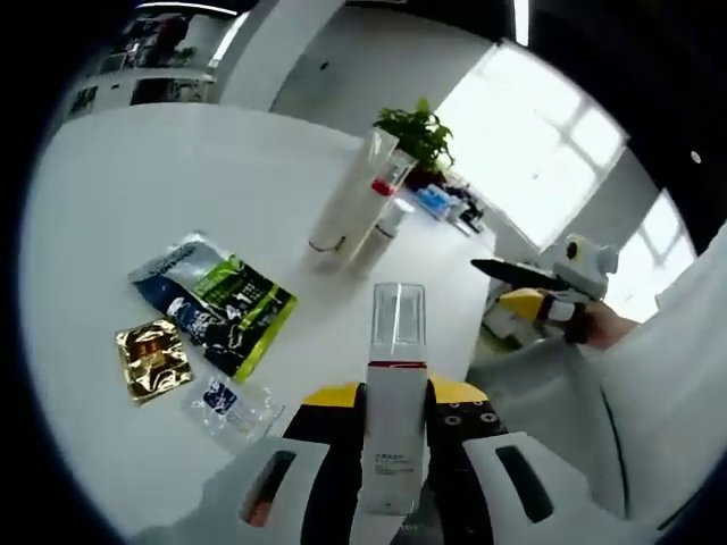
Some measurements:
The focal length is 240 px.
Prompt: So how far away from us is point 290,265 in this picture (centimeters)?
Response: 28.3cm.

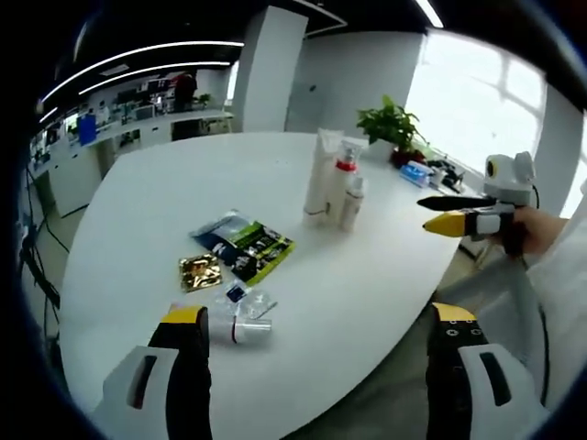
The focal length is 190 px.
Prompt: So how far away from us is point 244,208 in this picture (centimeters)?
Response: 39.2cm.

